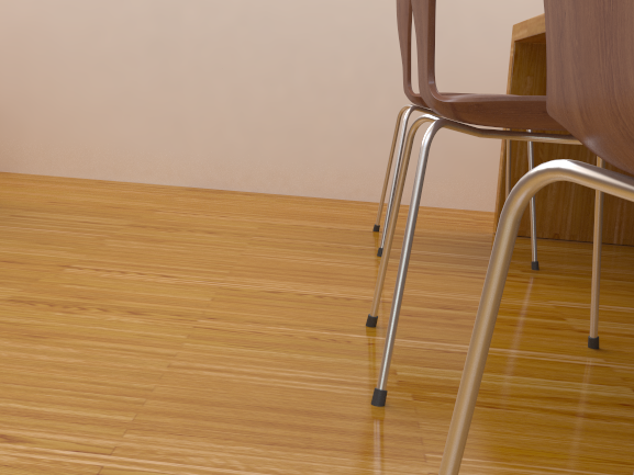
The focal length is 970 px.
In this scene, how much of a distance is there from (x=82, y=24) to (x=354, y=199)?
1156mm

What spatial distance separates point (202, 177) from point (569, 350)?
2063mm

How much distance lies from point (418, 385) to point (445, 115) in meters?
0.37

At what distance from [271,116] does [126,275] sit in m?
1.64

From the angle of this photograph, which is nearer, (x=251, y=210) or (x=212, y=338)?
(x=212, y=338)

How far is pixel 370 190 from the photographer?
3464 millimetres

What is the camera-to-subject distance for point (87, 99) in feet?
11.3

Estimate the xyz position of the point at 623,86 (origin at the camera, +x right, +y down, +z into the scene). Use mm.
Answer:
(117, -58, 382)

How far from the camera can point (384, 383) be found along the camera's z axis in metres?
1.25

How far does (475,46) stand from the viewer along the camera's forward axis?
3376 millimetres

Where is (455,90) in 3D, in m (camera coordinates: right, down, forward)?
(0.48, -0.51, 3.40)

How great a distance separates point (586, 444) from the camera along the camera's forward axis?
1.18m

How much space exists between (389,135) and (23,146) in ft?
4.35

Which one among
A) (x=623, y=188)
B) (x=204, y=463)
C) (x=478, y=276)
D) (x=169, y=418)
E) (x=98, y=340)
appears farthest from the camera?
(x=478, y=276)

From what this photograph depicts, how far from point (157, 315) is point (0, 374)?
1.32 ft

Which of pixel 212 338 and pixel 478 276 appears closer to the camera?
pixel 212 338

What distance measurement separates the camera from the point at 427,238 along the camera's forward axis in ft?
8.89

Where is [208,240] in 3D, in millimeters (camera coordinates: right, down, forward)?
(-266, 8, 2372)

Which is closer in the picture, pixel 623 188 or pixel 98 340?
pixel 623 188

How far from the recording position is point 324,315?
1.71 meters

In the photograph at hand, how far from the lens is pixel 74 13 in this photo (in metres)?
3.40

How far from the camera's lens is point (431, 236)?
275cm

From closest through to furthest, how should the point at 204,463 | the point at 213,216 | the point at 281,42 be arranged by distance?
the point at 204,463 < the point at 213,216 < the point at 281,42
